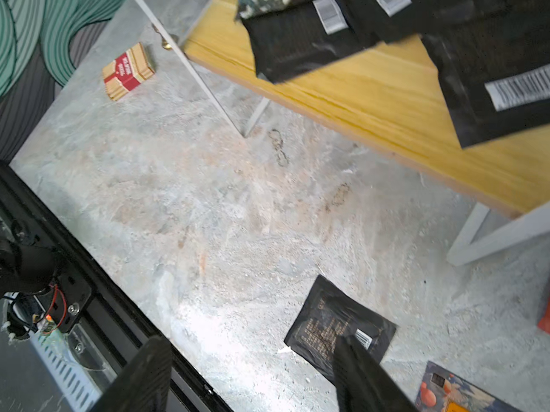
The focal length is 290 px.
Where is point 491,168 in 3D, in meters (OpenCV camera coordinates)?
(0.120, -0.020, 0.173)

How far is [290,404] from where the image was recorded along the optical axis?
314mm

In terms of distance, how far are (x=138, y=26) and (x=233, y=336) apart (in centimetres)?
54.1

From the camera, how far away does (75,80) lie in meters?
0.52

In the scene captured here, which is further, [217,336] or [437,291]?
[217,336]

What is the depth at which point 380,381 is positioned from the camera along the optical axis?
0.08 m

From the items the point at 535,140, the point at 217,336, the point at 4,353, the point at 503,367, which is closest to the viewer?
the point at 535,140

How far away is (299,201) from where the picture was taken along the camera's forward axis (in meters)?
0.36

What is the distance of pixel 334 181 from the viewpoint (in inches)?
14.02

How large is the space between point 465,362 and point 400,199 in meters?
0.15

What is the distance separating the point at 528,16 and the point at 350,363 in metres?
0.22

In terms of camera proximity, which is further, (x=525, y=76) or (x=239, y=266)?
(x=239, y=266)

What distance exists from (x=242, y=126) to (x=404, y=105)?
0.25 m

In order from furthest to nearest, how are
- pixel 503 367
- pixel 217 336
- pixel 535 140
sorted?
pixel 217 336, pixel 503 367, pixel 535 140

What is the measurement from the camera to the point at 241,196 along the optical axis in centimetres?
37.8

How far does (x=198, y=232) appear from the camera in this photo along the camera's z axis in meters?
0.38

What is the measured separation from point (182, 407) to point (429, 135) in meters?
0.36

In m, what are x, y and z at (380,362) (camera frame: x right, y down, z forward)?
(0.101, 0.142, 0.304)

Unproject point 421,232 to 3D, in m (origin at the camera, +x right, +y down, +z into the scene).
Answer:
(0.152, 0.025, 0.324)

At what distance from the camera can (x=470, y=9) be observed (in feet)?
0.62

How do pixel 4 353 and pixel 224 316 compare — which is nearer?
pixel 224 316

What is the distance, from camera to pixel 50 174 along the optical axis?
473 millimetres

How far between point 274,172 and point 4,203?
1.652 feet
